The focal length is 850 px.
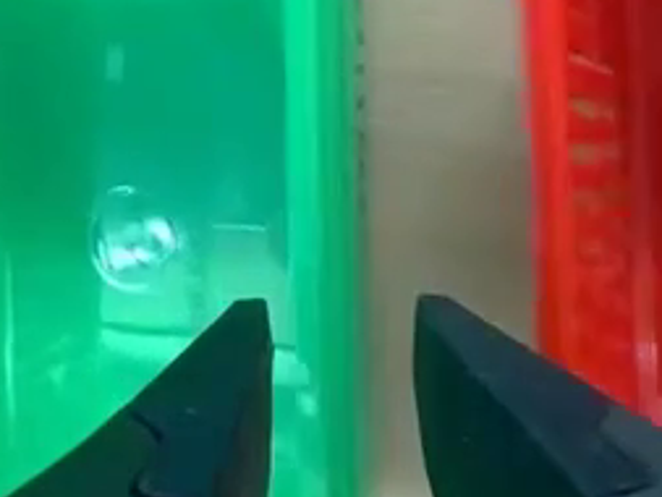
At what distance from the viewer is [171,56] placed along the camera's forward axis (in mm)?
198

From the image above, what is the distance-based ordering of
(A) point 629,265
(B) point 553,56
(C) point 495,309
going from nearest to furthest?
1. (B) point 553,56
2. (A) point 629,265
3. (C) point 495,309

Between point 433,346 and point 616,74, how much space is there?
7.9cm

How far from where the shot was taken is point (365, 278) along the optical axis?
19.3cm

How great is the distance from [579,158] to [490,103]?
63 millimetres

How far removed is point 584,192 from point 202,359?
6.5cm

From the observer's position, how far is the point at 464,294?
186 millimetres

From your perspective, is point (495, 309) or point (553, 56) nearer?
point (553, 56)

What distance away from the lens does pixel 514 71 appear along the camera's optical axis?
0.580 ft

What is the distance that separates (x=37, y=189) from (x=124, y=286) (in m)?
0.034

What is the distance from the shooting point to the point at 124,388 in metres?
0.213

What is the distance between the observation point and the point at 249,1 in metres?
0.190

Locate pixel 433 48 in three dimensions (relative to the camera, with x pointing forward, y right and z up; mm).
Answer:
(182, 22, 43)

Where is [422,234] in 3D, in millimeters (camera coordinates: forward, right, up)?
(188, 19, 3)

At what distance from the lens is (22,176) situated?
0.213m

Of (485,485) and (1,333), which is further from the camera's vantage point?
(1,333)

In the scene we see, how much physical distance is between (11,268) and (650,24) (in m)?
0.161

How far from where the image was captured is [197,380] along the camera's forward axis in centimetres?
7.9

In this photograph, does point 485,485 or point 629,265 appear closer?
point 485,485

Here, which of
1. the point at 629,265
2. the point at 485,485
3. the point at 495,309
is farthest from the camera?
the point at 495,309

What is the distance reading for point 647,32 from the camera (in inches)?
6.16

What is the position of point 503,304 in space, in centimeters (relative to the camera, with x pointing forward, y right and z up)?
(18.4, 3.6, -1.2)
